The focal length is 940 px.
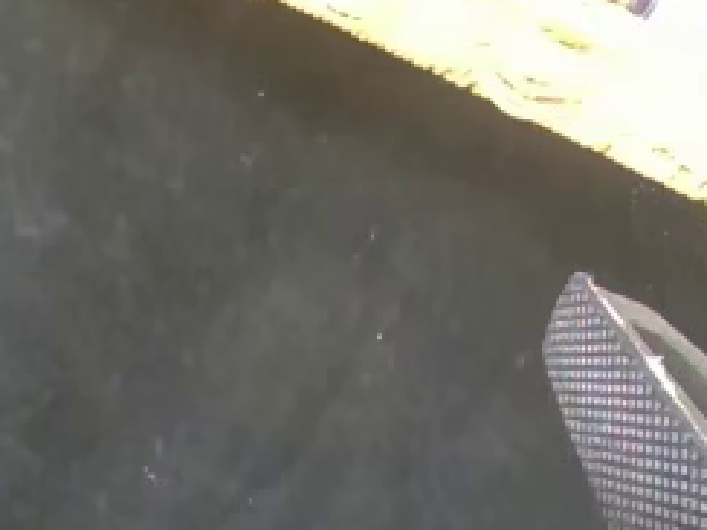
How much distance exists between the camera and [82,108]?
0.284 m

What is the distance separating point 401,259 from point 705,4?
95mm

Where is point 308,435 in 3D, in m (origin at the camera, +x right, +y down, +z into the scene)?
(-0.013, 0.049, 0.273)

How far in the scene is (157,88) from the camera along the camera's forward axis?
286 millimetres

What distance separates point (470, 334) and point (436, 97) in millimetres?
70

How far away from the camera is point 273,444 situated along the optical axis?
0.271 m

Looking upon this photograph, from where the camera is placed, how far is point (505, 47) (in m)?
0.252

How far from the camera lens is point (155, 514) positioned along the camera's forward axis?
0.267 meters

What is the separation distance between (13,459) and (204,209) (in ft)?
0.311

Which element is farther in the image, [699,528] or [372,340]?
[372,340]

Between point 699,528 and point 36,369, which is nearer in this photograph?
point 699,528

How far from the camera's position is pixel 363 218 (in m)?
0.283

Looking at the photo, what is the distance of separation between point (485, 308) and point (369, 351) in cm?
3.4

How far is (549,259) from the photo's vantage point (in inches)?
11.19

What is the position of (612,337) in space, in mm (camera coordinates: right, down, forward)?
(30, 9, 120)

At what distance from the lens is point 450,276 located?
282mm

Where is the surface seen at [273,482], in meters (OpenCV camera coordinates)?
(-0.023, 0.063, 0.270)

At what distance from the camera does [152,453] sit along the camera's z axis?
269mm

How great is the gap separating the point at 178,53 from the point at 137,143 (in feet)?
0.098

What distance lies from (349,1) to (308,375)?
104 millimetres
